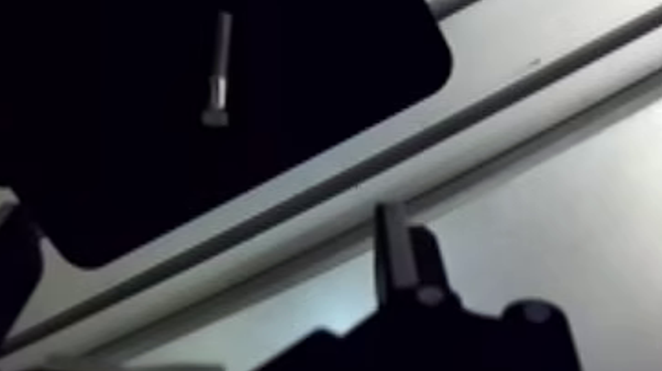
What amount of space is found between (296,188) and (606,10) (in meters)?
0.161

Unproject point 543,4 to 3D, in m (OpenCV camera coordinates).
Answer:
(0.092, -0.077, 0.286)

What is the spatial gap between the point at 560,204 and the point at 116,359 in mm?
238

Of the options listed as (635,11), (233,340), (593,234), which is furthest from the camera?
(233,340)

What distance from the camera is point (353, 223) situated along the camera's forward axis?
0.333m

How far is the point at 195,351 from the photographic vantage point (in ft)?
1.142

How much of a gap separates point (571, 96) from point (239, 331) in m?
0.194

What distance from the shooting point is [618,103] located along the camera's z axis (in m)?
0.305

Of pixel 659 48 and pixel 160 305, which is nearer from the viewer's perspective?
pixel 659 48

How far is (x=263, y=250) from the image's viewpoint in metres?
0.337

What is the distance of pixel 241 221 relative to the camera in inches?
12.93

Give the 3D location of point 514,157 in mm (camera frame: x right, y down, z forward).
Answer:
(84, -13, 315)

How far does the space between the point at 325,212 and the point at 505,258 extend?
0.088 metres

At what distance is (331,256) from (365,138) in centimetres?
5.9

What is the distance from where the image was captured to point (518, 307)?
0.122 meters

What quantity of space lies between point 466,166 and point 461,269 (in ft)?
0.161

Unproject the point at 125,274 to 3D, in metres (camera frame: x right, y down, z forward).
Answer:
(-0.103, 0.045, 0.341)

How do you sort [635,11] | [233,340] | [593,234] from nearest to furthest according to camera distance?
[635,11], [593,234], [233,340]

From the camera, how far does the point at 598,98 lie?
305 mm

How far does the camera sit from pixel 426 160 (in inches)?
12.52

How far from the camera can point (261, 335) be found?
1.127 feet

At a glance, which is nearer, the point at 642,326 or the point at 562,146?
the point at 562,146
